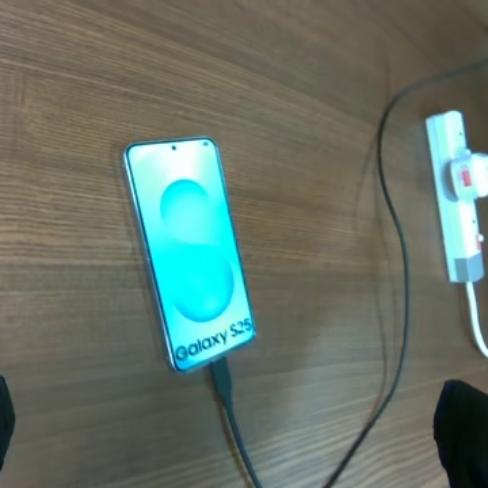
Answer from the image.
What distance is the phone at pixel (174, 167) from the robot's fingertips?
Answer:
20.6cm.
